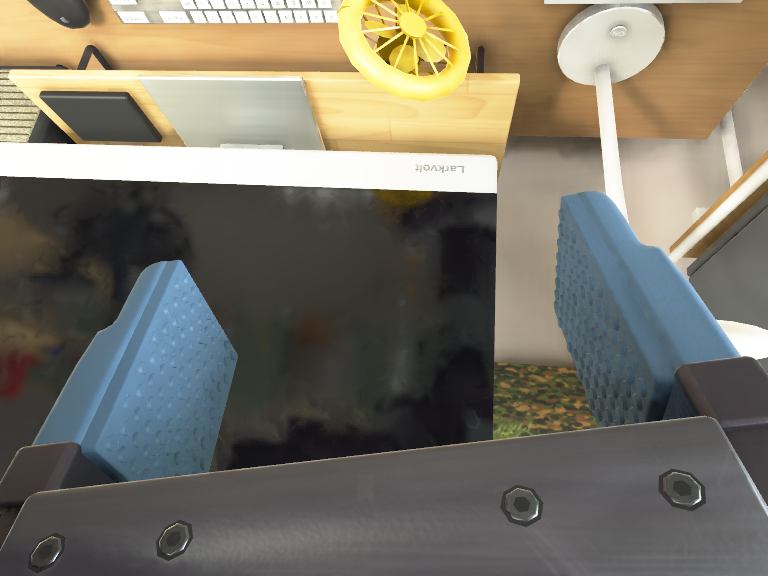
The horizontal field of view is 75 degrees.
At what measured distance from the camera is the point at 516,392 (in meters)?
0.69

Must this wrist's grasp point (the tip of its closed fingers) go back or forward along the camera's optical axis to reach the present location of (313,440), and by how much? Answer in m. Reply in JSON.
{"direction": "forward", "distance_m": 0.320}

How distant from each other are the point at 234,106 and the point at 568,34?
1.356 ft

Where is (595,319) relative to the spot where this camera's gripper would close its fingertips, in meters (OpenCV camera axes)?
(0.043, 0.007, -0.032)

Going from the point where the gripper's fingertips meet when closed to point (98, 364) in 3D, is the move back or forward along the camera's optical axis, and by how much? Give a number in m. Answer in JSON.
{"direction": "back", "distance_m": 0.032}

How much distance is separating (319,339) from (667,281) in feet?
1.36

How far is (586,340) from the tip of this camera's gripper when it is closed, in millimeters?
52

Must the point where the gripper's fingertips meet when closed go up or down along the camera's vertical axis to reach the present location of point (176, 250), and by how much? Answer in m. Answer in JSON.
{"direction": "up", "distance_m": 0.039}

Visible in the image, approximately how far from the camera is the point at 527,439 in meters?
0.07

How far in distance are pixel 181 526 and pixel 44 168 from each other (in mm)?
668

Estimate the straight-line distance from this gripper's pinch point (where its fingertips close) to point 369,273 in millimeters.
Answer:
375

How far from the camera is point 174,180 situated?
569mm

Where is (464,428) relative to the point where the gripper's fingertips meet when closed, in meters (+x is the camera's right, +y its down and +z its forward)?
(0.073, 0.124, 0.312)

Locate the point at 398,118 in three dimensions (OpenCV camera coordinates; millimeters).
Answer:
(18, -210, 624)

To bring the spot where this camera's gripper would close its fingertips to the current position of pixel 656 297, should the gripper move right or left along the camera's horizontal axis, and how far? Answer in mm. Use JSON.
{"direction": "right", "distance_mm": 48}

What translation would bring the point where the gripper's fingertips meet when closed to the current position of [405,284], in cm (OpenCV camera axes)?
(2.3, -0.3, 36.7)

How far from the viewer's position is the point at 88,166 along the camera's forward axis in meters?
0.59

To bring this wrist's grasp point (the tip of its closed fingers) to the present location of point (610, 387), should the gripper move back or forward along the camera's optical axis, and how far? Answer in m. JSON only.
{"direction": "back", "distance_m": 0.035}

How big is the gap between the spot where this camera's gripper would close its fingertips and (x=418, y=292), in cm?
36.4

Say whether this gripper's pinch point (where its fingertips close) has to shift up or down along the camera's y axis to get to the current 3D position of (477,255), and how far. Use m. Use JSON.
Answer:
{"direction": "up", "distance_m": 0.032}
